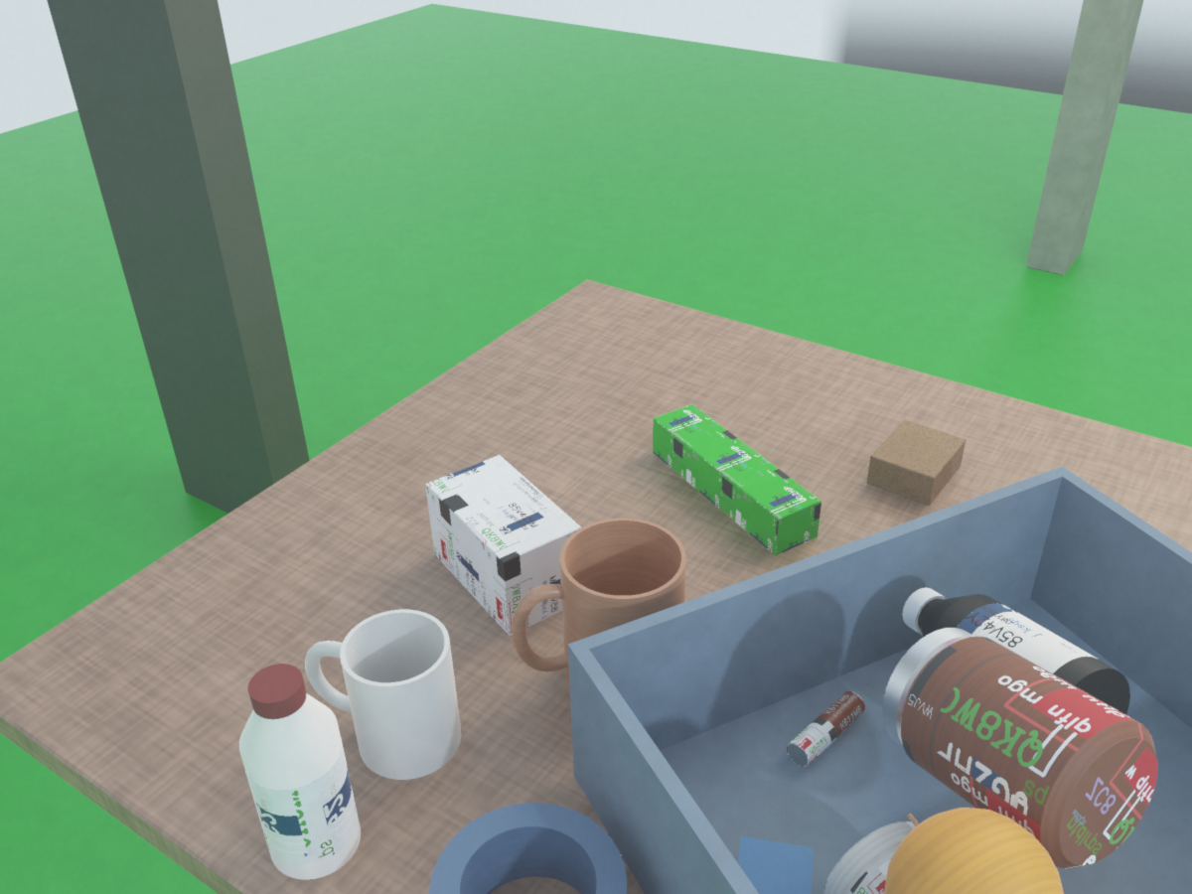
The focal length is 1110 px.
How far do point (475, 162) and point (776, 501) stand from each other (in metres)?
3.375

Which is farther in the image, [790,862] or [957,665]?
[790,862]

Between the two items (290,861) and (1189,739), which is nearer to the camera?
(290,861)

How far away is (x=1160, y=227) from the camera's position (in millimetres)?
3440

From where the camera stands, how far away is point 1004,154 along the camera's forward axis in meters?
4.014

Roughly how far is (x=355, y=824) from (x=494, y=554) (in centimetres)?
21.5

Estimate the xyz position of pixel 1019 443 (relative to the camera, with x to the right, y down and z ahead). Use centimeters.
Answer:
(40.2, -0.3, 104.8)

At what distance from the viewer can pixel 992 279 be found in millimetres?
3161

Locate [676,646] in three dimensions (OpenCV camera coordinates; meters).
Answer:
(0.051, 0.126, 0.699)

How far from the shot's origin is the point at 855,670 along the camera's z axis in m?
0.804

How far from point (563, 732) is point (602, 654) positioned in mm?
121

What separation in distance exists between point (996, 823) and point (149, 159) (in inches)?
69.64

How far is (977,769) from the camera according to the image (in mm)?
554

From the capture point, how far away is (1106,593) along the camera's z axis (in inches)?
31.13

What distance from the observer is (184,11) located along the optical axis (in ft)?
5.504

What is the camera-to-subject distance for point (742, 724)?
764mm

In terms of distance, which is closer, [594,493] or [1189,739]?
[1189,739]
